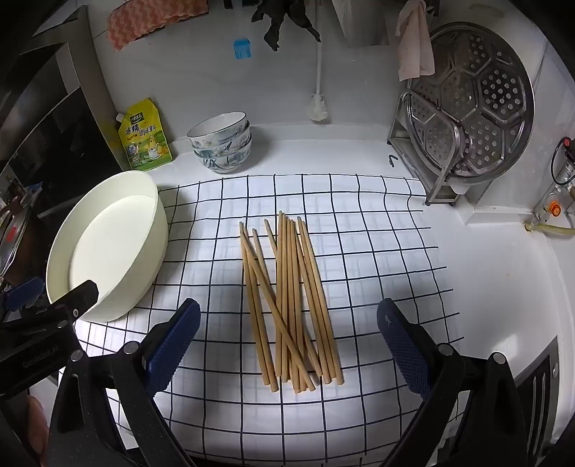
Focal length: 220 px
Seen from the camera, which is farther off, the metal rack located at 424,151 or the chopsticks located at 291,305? The metal rack.
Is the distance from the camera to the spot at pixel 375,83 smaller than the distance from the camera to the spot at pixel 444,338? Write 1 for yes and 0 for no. 0
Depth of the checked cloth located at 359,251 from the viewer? Roughly 31.6 cm.
